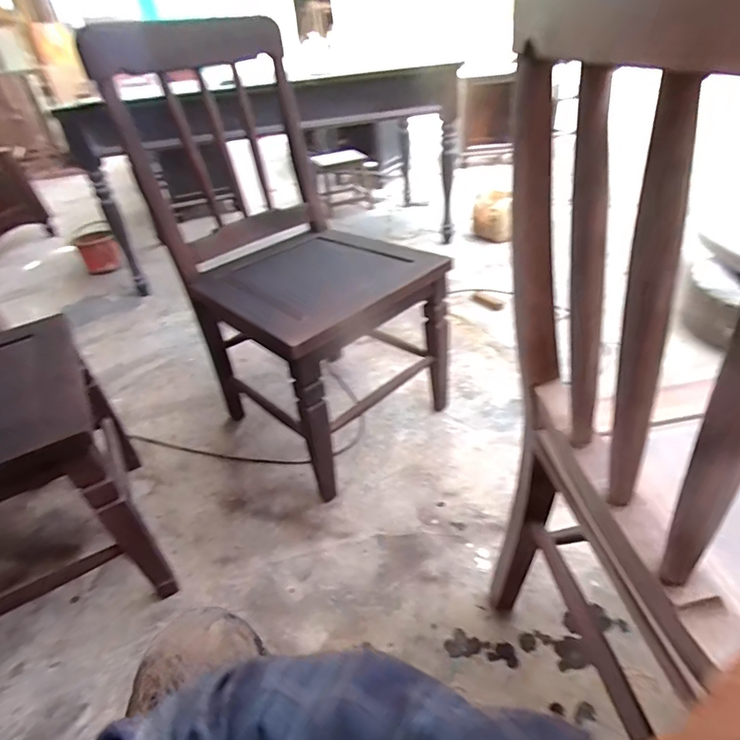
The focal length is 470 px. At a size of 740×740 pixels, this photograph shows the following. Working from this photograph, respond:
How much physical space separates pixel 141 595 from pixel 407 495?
612mm

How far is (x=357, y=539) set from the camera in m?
1.03

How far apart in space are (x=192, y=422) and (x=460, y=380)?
0.83m

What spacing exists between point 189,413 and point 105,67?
87.6cm

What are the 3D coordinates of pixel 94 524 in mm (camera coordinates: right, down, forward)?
(-671, 377, 1141)

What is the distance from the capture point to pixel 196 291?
1.13 m

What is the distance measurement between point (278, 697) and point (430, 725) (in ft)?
0.27

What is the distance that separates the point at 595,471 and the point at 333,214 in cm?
264.7

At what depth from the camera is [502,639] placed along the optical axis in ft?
2.74

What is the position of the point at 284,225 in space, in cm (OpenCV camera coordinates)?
(-23.4, -39.4, 128.2)

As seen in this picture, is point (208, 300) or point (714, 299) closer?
point (208, 300)

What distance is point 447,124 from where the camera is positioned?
6.908 ft

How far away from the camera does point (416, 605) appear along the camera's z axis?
904mm

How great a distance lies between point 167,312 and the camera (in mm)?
2056

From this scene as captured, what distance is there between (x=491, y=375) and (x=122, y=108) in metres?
1.18

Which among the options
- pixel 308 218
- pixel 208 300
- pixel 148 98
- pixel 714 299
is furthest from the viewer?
pixel 714 299

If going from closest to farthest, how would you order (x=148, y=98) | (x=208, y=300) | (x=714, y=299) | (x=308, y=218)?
(x=148, y=98), (x=208, y=300), (x=308, y=218), (x=714, y=299)

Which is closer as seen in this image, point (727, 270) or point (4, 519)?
point (4, 519)

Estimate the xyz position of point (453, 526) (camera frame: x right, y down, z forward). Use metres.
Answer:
(0.187, 0.352, 1.040)

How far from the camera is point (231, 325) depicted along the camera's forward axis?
1.22m

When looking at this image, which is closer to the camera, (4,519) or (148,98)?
(148,98)

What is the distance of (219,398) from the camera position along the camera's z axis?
4.541 ft

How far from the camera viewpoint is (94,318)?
194.2 cm
